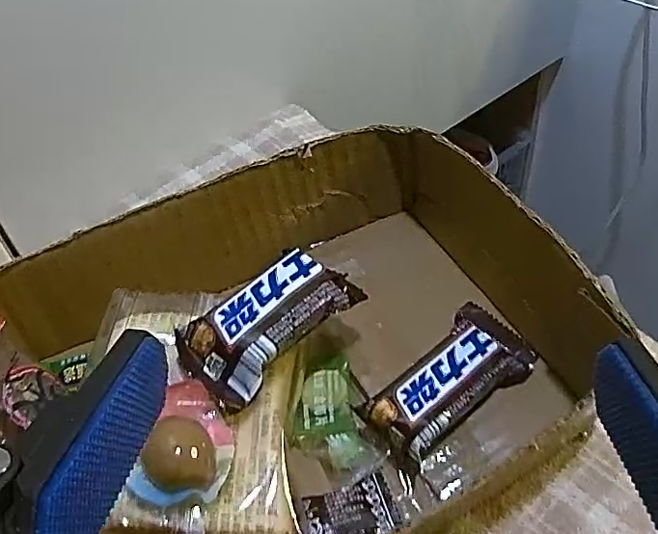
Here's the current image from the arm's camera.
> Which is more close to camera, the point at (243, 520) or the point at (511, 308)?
the point at (243, 520)
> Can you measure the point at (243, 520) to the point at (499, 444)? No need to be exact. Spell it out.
one hundred ten millimetres
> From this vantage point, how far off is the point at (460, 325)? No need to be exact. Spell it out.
two hundred fifty-five millimetres
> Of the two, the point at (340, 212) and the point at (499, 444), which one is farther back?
the point at (340, 212)
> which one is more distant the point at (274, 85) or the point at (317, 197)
the point at (274, 85)
